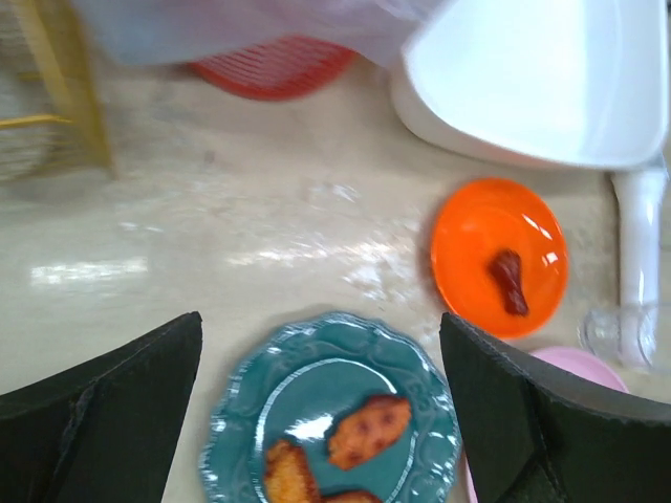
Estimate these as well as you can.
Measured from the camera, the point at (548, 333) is 40.7 centimeters away.
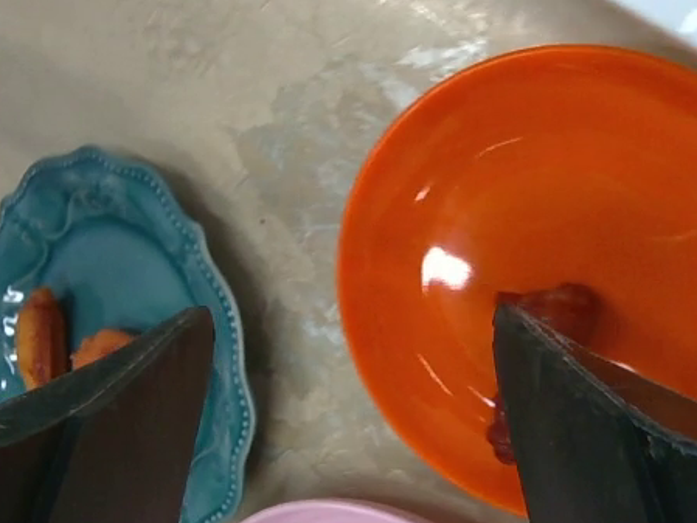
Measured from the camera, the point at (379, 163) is 21.3 centimeters away.
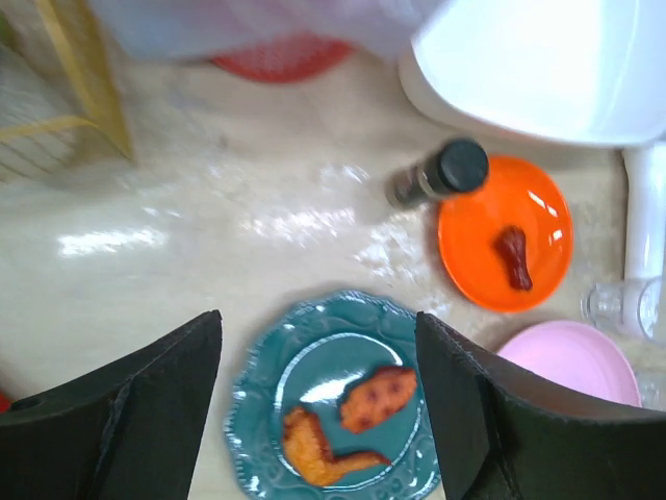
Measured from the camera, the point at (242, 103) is 34.8 centimeters away.
